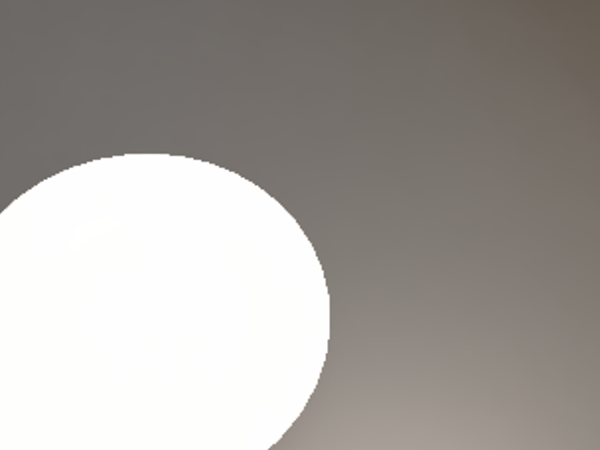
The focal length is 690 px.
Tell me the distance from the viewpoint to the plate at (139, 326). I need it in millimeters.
338 millimeters
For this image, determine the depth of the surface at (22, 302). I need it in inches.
13.0 inches
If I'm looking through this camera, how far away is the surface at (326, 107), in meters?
0.448 meters
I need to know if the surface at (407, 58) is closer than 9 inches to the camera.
nope
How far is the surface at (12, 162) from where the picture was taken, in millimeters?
380 millimeters
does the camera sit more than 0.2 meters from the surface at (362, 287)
yep
